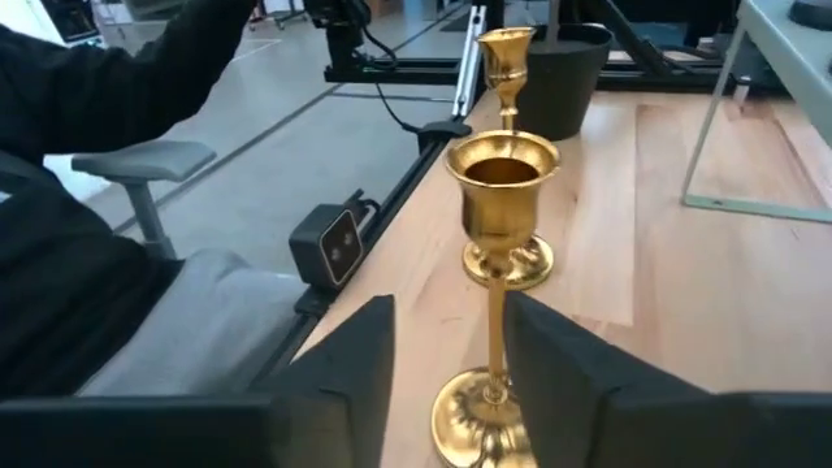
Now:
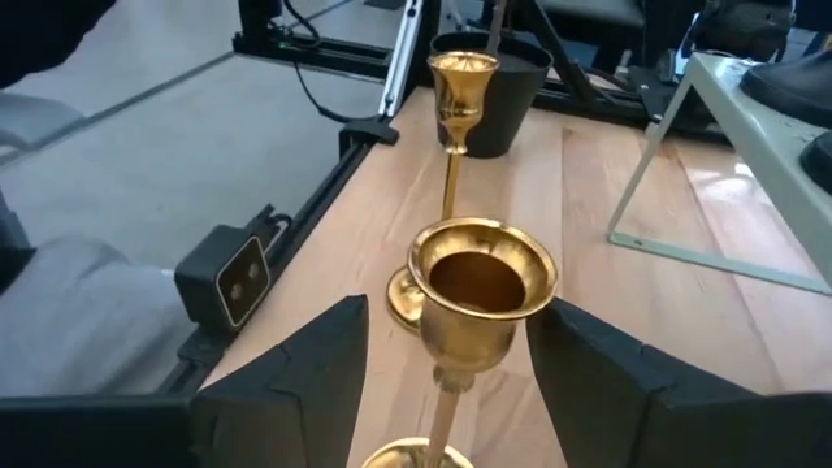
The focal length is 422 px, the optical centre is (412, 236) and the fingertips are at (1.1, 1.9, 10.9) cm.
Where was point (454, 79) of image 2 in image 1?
[497, 48]
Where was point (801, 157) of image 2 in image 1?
[829, 63]
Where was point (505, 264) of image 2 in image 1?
[522, 162]
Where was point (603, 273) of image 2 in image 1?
[679, 234]
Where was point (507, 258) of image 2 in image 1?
[523, 156]
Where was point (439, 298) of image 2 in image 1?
[473, 181]
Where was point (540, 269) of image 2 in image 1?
[547, 156]
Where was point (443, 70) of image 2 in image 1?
[487, 42]
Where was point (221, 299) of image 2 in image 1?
[325, 260]
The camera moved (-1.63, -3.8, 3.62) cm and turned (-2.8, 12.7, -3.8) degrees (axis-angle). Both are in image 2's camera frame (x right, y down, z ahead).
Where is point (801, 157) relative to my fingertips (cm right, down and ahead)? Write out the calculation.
Same point in image 1: (829, 63)
Lens distortion: small
With the camera's turn undone = (829, 63) rotated by (2.8, -12.7, 3.8) degrees = (689, 91)
Shift in x = 689 - 801 = -112 px
Pixels from centre = 689 - 412 = 277 px
Depth = (focal length × move right - pixels from centre × move ahead) / shift = (422 × (-1.63) - 277 × 3.62) / (-112) = (-687.86 - 1002.74) / (-112) = -1690.6 / (-112) = 15.1 cm
Right of the camera ≈ 14.1 cm
Down from the camera ≈ -2.8 cm
From the fingertips = (right, down, depth) - fingertips = (14.1, -2.8, 15.1) - (1.1, 1.9, 10.9) = (13.0, -4.7, 4.2) cm
Would the fingertips close on that exact spot? no
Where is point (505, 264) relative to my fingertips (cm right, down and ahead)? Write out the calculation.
Same point in image 1: (522, 162)
Lens distortion: small
With the camera's turn undone = (522, 162) rotated by (2.8, -12.7, 3.8) degrees = (432, 148)
Shift in y = 148 - 264 = -116 px
Pixels from centre = 148 - 236 = -88 px
Depth = (focal length × move down - pixels from centre × move ahead) / shift = (422 × (-3.8) - (-88) × 3.62) / (-116) = (-1603.6 - (-318.56)) / (-116) = -1285.04 / (-116) = 11.1 cm
Right of the camera = (x - centre x) × depth / focal length = (505 - 412) × 11.1 / 422 = 2.4 cm
Down from the camera = (y - centre y) × depth / focal length = (264 - 236) × 11.1 / 422 = 0.7 cm
From the fingertips = (right, down, depth) - fingertips = (2.4, 0.7, 11.1) - (1.1, 1.9, 10.9) = (1.3, -1.2, 0.2) cm
Would the fingertips close on that exact spot? maybe
